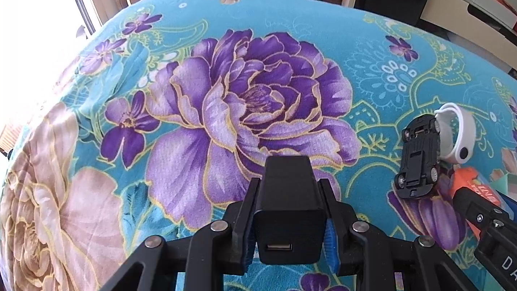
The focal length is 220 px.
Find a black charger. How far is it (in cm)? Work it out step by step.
Position in the image: (290, 217)
Edges: (255, 210), (325, 210)
Span in the image = 325 − 255 = 70 px
True span ≈ 2.8 cm
Depth = focal length × true span / span in the image = 220 × 2.8 / 70 = 8.8 cm
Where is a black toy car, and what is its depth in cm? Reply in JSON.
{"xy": [416, 178], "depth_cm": 13.7}
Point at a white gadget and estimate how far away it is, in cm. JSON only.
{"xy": [456, 154], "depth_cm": 13.7}
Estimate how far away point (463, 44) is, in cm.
104.0
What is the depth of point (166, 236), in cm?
12.1
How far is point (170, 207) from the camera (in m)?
0.133
